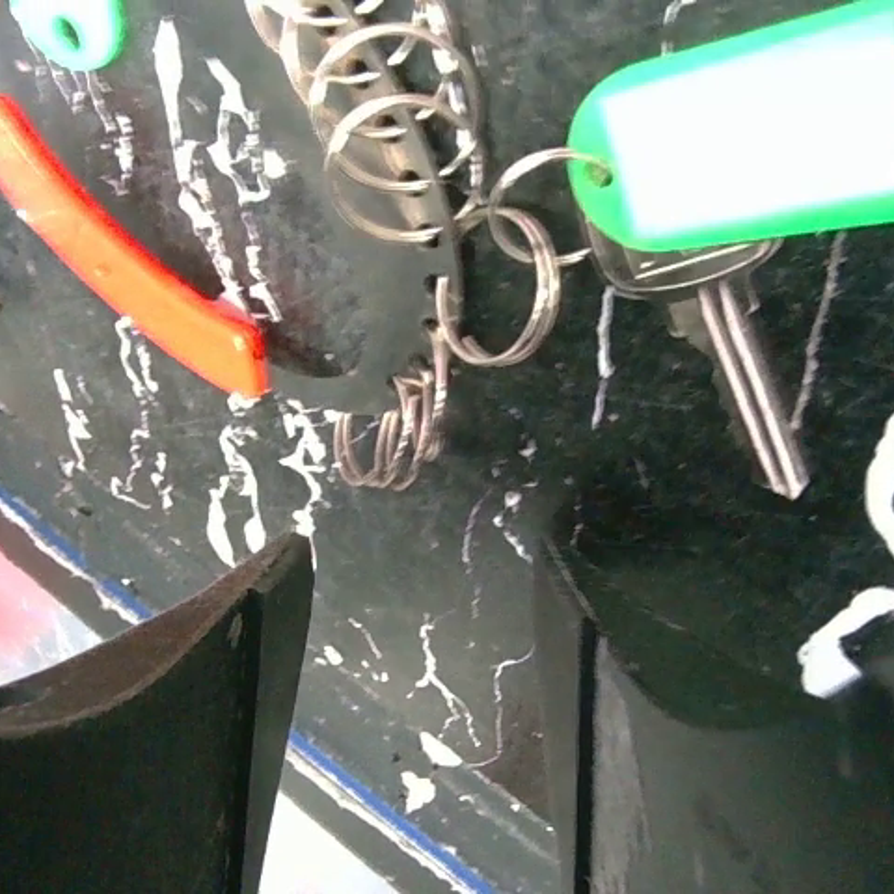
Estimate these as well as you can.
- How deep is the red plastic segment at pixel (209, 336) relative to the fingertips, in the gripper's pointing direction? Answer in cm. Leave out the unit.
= 4.0
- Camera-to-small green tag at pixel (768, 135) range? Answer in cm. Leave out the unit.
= 8.6
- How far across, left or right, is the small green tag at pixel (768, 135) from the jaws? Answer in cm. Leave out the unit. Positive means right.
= 4.1
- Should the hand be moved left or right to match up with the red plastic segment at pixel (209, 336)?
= left
